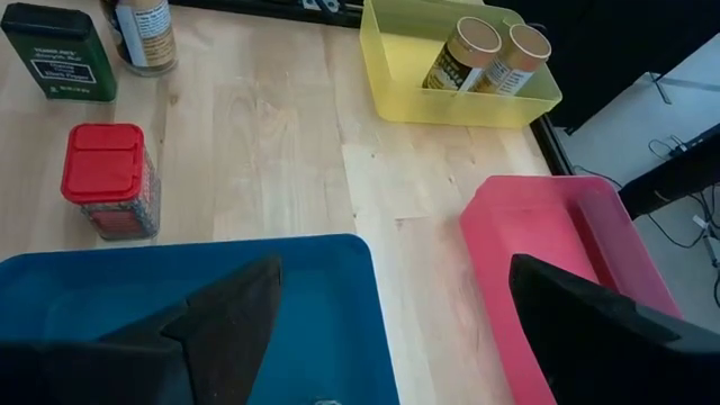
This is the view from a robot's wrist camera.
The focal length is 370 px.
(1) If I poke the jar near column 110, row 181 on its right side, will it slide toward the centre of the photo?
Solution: no
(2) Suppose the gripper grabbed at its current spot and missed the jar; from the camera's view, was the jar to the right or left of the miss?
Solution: left
